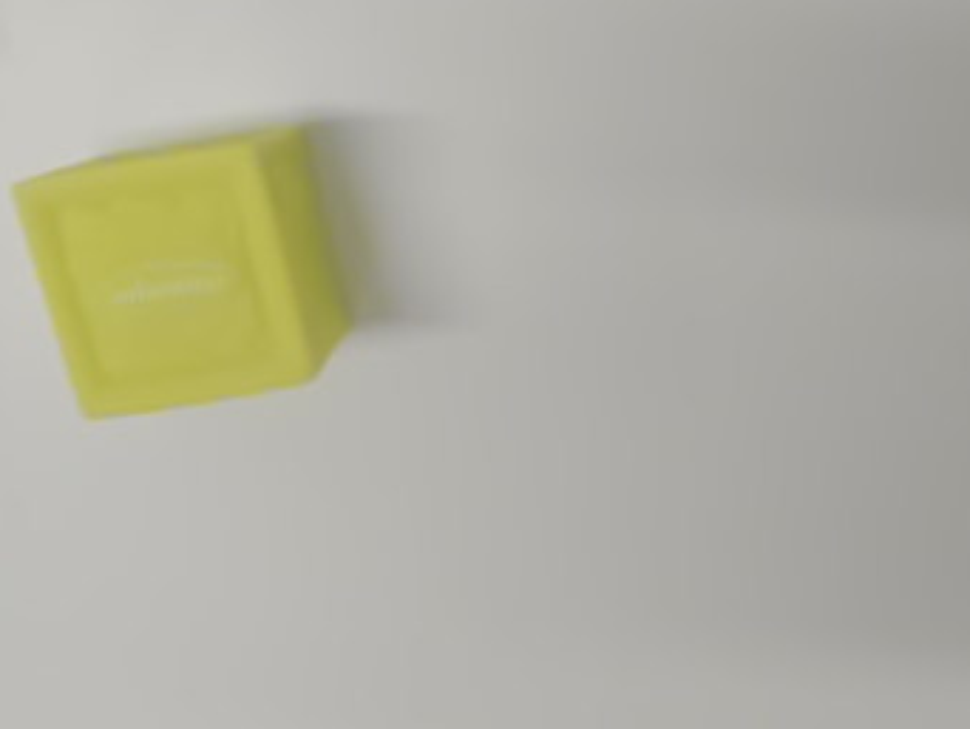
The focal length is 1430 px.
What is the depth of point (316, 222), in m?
0.361
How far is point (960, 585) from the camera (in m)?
0.406
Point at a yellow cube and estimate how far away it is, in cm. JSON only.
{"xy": [185, 265], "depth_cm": 32.4}
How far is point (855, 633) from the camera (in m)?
0.410
